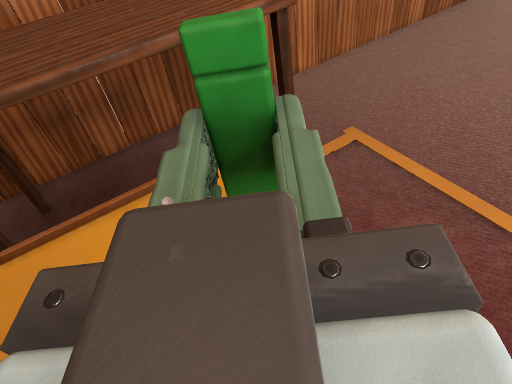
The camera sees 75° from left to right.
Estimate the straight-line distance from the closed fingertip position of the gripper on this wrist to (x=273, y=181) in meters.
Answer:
0.029

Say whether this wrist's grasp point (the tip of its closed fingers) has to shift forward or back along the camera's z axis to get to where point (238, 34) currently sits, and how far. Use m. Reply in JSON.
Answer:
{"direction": "back", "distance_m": 0.040}

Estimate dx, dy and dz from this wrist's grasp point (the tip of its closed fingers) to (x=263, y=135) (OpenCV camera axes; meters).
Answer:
(0.008, 0.006, -0.013)

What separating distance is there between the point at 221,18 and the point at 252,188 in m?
0.077

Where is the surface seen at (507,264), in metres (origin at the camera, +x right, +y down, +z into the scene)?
(0.829, 0.239, 1.096)

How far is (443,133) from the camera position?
162.7cm

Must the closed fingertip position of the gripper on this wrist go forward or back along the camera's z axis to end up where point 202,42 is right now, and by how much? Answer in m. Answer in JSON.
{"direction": "back", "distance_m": 0.039}

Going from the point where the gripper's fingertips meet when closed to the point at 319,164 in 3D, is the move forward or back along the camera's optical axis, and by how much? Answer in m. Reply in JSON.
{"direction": "back", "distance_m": 0.048}

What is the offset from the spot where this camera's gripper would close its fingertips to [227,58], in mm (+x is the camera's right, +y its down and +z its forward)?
(-5, -19, -35)

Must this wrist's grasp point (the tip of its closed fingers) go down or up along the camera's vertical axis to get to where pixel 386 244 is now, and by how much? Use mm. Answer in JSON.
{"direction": "down", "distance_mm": 41}

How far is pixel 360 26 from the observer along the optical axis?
2401mm

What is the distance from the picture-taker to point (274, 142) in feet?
0.401

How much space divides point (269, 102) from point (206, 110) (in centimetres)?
2.5

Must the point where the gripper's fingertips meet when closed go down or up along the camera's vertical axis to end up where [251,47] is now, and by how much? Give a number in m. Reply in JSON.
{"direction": "up", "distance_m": 0.022}

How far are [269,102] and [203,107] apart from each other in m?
0.026

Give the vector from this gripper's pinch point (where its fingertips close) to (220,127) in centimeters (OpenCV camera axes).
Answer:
(-1.0, 0.3, -1.7)

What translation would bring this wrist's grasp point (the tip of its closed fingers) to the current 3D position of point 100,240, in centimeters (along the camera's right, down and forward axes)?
(-20.4, 9.5, 29.3)

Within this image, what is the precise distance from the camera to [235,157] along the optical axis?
15.0cm

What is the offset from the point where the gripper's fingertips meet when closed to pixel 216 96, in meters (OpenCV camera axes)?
(-0.010, -0.007, -0.026)

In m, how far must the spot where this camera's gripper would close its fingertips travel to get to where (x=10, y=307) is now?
0.405
